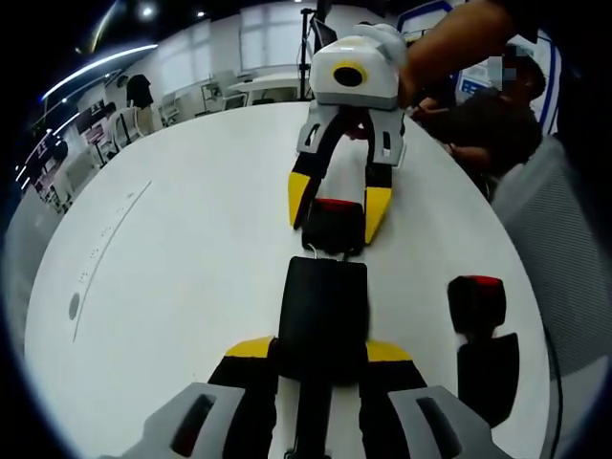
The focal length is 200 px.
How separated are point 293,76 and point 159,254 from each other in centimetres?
184.3

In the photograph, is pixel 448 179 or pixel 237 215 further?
pixel 448 179

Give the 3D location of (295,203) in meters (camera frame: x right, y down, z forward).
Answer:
(-0.018, -0.036, 0.174)

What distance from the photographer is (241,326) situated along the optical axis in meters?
0.129

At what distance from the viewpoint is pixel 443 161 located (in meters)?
0.291

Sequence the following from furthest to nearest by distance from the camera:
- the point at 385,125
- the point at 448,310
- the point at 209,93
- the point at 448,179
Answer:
the point at 209,93 > the point at 448,179 > the point at 385,125 > the point at 448,310

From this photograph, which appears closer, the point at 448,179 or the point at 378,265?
the point at 378,265

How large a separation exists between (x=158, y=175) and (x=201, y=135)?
172 millimetres

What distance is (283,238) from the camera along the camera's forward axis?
178 millimetres

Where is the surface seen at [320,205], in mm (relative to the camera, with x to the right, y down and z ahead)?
(4, -33, 165)

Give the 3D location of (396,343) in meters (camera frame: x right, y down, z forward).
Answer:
(0.056, 0.069, 0.121)

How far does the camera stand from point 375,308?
0.138 metres

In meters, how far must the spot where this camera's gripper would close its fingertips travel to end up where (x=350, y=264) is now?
0.050

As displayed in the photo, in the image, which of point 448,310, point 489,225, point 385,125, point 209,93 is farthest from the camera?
point 209,93

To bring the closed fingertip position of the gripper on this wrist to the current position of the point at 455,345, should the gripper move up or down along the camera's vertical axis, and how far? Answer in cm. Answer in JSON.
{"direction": "down", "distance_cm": 2.0}

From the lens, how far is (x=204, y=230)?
18.5cm

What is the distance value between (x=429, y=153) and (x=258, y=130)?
1.107 feet

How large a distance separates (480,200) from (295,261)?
0.951 ft

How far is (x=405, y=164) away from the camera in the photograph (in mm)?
267

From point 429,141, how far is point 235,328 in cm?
47.2

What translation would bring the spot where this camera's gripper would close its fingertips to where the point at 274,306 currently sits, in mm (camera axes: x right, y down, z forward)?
(-33, -14, 24)

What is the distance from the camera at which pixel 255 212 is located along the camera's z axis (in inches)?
7.86

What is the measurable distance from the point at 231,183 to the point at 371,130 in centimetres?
17.7

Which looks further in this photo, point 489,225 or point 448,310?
point 489,225

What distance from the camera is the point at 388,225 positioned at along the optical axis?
189mm

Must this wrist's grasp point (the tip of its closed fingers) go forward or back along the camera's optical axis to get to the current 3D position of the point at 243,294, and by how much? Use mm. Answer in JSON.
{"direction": "forward", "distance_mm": 30}

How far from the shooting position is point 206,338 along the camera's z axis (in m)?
0.121
